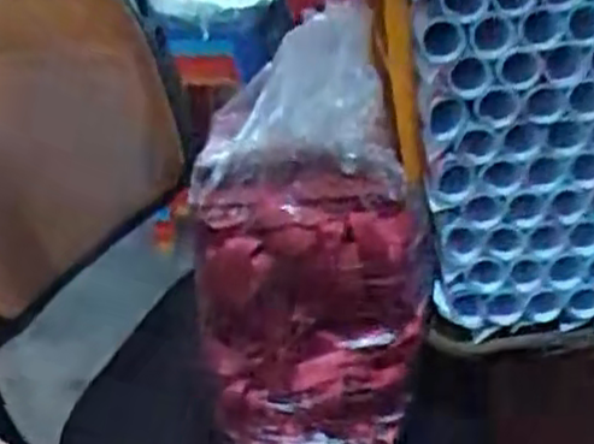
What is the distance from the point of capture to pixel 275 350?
642mm

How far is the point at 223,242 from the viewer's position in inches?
24.19

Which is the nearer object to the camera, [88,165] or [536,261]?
[536,261]

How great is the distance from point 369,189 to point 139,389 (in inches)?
9.68

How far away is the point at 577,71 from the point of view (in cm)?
57.1

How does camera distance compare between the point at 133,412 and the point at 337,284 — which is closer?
the point at 337,284

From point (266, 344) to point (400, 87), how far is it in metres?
0.352

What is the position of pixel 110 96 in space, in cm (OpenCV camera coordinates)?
(-25.2, -17.0, 123.0)

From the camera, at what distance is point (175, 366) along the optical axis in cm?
68.6

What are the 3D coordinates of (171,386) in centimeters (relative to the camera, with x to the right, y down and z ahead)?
(-9.5, 12.6, 68.8)

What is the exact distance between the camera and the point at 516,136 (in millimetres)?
587

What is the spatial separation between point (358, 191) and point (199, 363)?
184 mm

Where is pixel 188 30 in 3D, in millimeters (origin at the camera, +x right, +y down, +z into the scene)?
(-250, -444, 2092)

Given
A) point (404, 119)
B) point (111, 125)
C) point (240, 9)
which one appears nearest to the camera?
point (404, 119)

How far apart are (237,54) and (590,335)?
1.586m

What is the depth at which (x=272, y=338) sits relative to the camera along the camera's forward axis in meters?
0.641

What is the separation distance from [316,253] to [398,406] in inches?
5.36

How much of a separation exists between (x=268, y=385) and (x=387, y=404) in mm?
90

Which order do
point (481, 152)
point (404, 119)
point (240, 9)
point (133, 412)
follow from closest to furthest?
point (481, 152) → point (133, 412) → point (404, 119) → point (240, 9)

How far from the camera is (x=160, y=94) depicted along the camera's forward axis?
1143mm

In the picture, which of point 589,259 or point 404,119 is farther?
point 404,119

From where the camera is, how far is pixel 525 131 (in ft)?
1.911

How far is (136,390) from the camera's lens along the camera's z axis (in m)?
0.701
